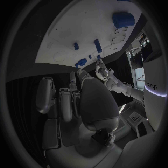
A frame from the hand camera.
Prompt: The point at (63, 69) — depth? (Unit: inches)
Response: ~12.3 in

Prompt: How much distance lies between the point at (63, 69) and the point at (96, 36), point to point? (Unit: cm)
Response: ~26.9 cm

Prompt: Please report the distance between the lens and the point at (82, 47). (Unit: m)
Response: ~0.151 m

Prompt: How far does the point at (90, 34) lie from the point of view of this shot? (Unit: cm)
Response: ~10.3 cm

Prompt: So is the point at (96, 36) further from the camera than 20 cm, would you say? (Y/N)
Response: N

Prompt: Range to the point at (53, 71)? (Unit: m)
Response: ~0.259 m

